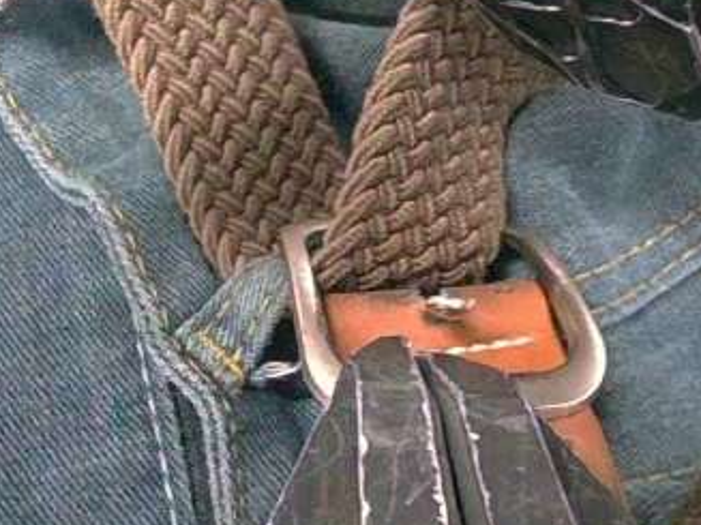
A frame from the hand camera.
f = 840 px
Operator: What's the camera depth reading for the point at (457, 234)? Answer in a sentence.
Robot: Along the camera's viewing axis, the point at (457, 234) is 12.9 cm out.
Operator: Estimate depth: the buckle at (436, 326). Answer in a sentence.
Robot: The distance between the camera and the buckle at (436, 326) comes out to 12.1 cm.
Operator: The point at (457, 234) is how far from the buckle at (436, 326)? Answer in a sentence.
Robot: The real-world distance between the buckle at (436, 326) and the point at (457, 234) is approximately 1.6 cm.
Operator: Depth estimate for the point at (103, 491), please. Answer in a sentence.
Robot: Looking through the camera, the point at (103, 491) is about 11.7 cm away.
